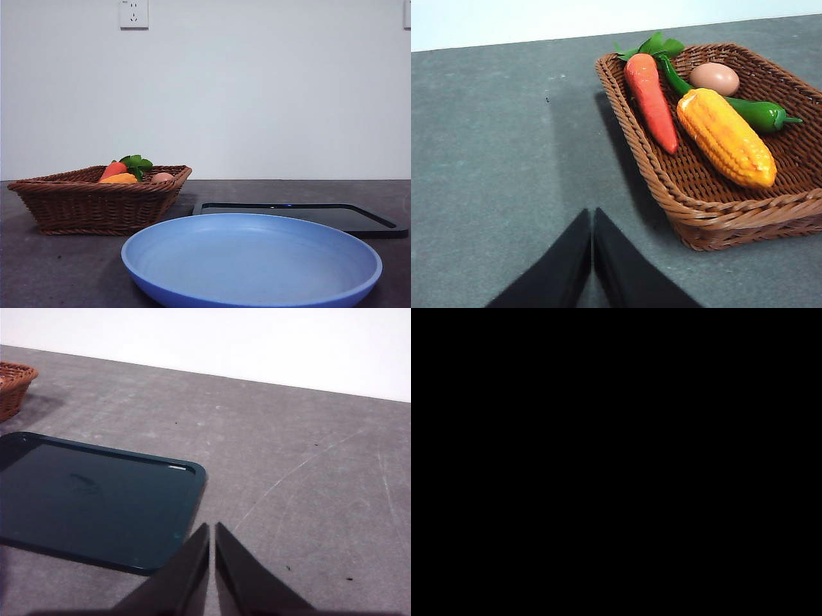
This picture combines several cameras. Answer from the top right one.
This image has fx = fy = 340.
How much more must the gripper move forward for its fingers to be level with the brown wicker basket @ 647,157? ~12.2 centimeters
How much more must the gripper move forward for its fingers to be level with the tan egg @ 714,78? ~29.8 centimeters
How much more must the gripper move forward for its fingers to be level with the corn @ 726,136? ~16.3 centimeters
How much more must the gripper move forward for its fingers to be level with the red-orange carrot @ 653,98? ~24.8 centimeters
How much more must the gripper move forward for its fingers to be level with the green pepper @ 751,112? ~22.6 centimeters
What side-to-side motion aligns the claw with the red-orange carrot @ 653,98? 6.4 centimeters to the right
